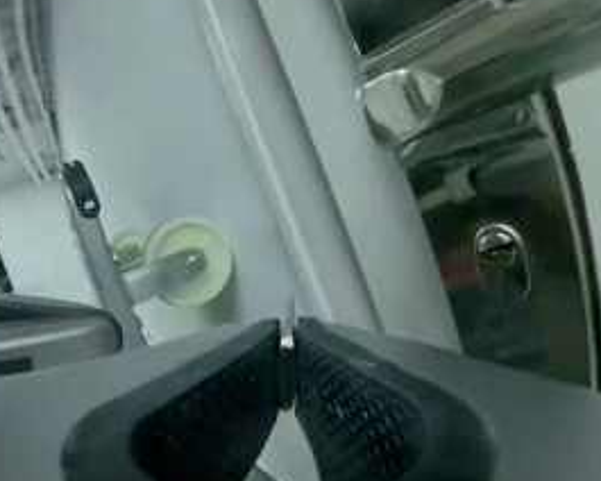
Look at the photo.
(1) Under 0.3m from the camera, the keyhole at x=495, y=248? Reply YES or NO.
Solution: YES
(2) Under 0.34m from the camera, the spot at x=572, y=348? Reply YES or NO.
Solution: YES
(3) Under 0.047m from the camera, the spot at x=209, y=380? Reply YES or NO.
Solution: NO
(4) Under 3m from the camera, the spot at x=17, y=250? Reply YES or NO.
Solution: NO
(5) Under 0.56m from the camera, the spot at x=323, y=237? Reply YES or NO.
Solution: YES
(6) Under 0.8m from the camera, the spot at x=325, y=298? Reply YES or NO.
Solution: YES
